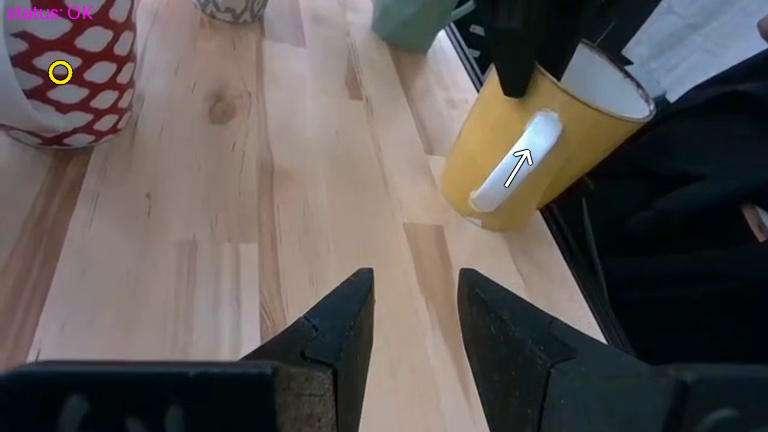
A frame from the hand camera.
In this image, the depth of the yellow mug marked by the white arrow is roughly 210 millimetres.
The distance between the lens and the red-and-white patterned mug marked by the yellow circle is 167 millimetres.
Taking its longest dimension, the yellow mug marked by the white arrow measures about 138 millimetres.
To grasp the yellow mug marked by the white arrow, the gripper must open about 82 millimetres.
